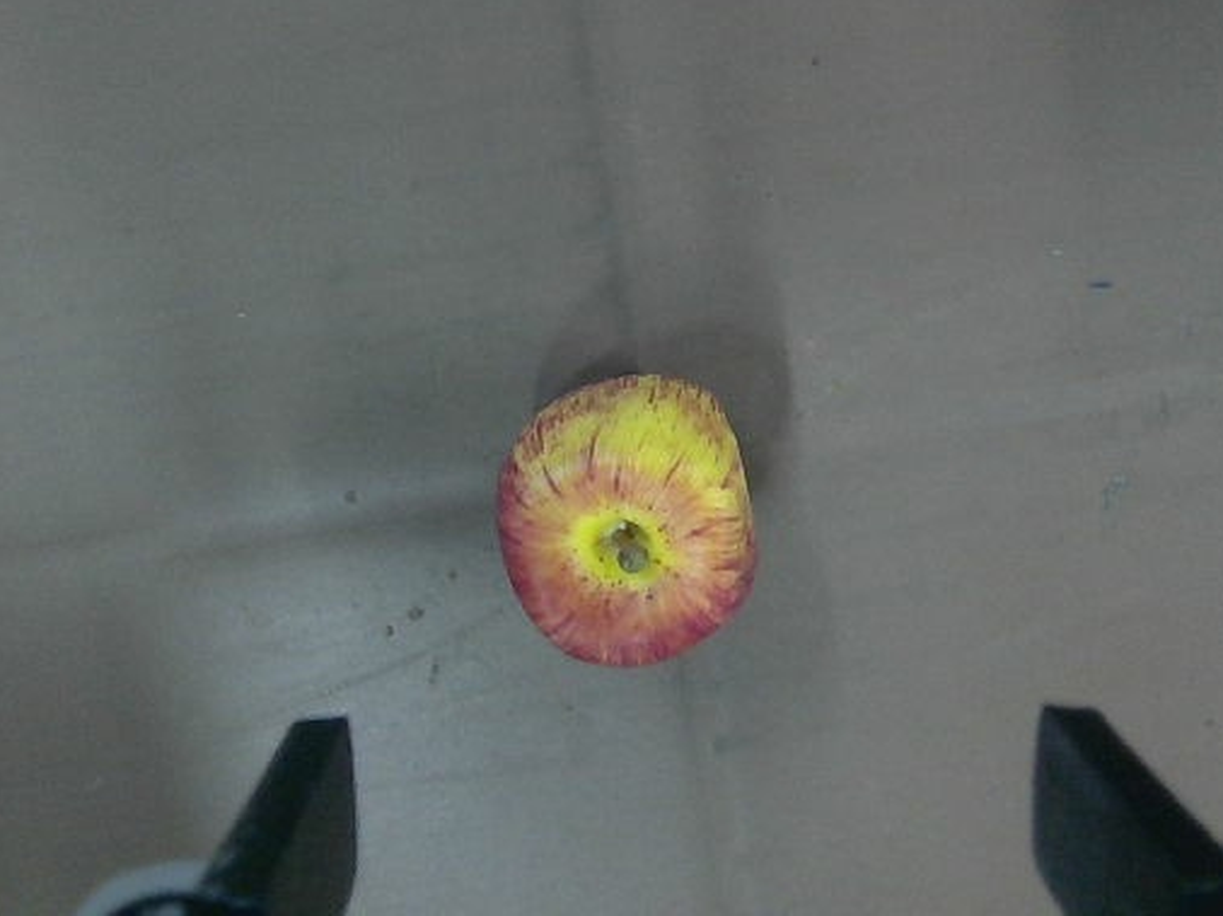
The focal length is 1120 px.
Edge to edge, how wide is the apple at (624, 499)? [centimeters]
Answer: 5.9cm
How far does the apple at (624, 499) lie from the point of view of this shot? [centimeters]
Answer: 25.7cm
